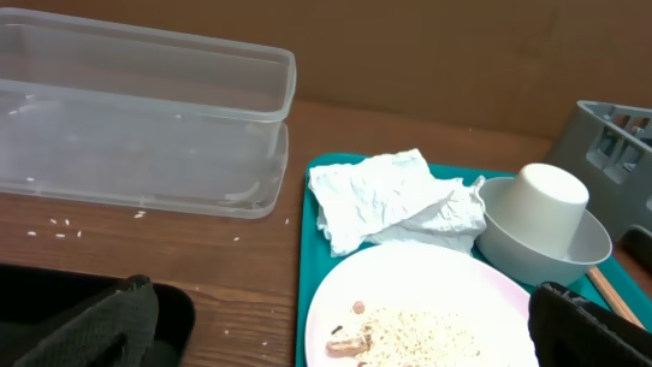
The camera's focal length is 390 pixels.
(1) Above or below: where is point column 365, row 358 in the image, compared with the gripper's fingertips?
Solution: Point column 365, row 358 appears below the gripper's fingertips in the image.
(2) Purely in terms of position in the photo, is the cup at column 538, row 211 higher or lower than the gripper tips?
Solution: The cup at column 538, row 211 is higher in the photo.
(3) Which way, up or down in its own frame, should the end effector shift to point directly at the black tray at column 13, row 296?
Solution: The gripper should go down.
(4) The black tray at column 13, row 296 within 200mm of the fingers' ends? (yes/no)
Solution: no
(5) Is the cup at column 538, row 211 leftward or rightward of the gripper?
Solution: Easy: right.
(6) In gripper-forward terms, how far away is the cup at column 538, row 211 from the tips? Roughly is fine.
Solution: 20cm ahead.
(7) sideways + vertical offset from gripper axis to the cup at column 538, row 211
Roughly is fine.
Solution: It's 16cm right and 11cm down in the gripper's frame.
